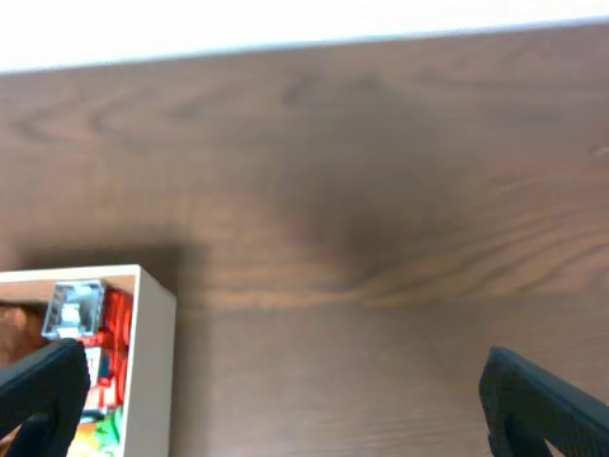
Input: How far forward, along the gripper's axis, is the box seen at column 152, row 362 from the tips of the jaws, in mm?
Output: approx. 172 mm
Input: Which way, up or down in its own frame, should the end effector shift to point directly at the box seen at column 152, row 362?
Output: down
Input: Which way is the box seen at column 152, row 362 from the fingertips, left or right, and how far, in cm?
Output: 9.8 cm left
